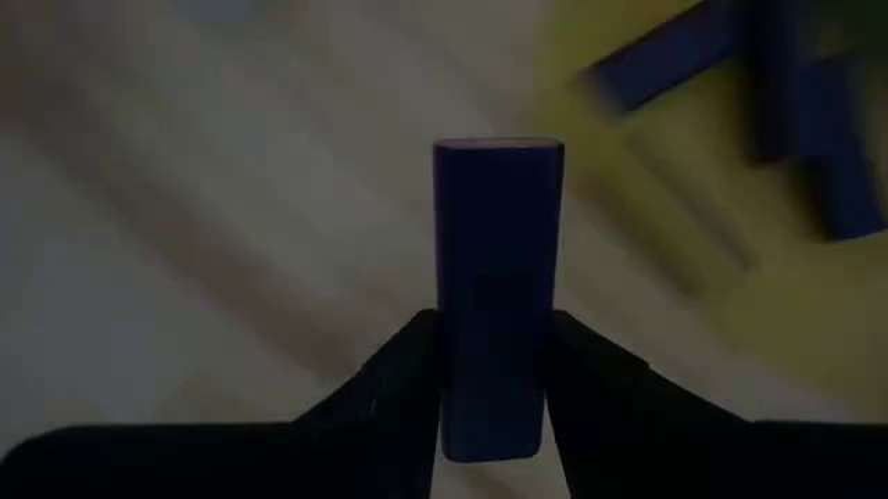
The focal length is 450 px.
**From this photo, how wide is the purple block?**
About 2.3 cm

